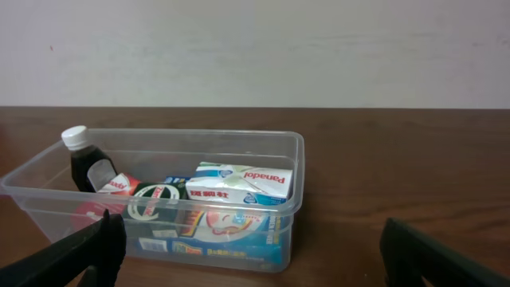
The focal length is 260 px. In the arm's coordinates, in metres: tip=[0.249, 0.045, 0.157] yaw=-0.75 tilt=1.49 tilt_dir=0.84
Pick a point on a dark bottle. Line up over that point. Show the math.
Dark bottle: at (80, 164)
Where the gripper would land: below the image
Offset right in the image ≈ -0.234 m
Offset up in the image ≈ 0.204 m
Image right, in the arm's axes = (cos(yaw), sin(yaw)) = (cos(-0.75), sin(-0.75)) = (0.732, -0.682)
Image up, in the arm's axes = (-sin(yaw), cos(yaw)) = (0.682, 0.732)
Move = offset right · image right + offset up · image up = -0.234 · (0.732, -0.682) + 0.204 · (0.682, 0.732) = (-0.032, 0.309) m
Target = tip + move = (0.249, 0.045) + (-0.032, 0.309) = (0.217, 0.354) m
Distance to move = √((-0.032)² + 0.309²) = 0.311 m
Already lined up (within 0.02 m)? 0.311 ≥ 0.02, so no
